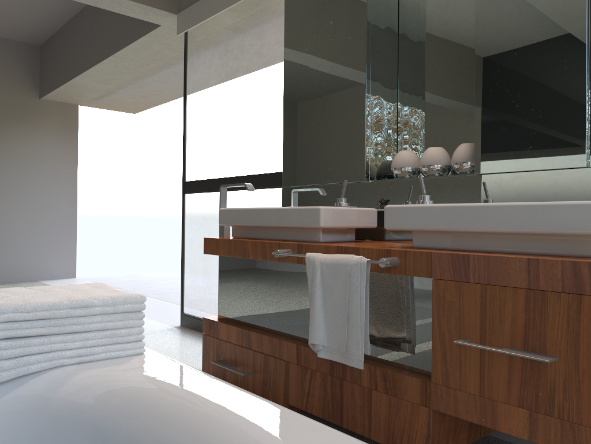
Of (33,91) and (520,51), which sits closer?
(520,51)

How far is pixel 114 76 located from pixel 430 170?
4.34m

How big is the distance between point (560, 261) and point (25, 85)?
6806 millimetres

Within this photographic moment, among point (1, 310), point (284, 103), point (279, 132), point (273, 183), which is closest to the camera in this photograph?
point (1, 310)

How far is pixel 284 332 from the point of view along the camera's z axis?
7.13 ft

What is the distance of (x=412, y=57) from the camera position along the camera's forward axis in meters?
2.46

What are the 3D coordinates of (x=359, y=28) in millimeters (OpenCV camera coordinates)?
(300, -885, 2409)

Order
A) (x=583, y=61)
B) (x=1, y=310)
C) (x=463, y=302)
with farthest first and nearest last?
1. (x=583, y=61)
2. (x=463, y=302)
3. (x=1, y=310)

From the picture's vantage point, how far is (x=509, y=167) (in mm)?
1853

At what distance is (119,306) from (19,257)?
6176 mm

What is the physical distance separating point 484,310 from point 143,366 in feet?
3.07

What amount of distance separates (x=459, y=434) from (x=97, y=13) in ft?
16.4

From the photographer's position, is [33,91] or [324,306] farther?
[33,91]

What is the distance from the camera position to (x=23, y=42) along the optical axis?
6.44 meters

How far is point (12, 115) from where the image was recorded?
20.9ft

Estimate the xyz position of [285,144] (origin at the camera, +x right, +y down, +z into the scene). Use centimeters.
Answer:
(-6, -40, 283)

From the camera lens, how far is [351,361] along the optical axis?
5.54ft

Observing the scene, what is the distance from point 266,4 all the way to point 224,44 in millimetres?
1174

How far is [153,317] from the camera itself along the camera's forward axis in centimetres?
418

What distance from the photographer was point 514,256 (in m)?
1.38

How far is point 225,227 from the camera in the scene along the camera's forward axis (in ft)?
9.12

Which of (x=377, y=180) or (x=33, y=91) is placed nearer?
(x=377, y=180)

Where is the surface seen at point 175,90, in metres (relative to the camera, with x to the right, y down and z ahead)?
(-1.41, -1.48, 6.02)
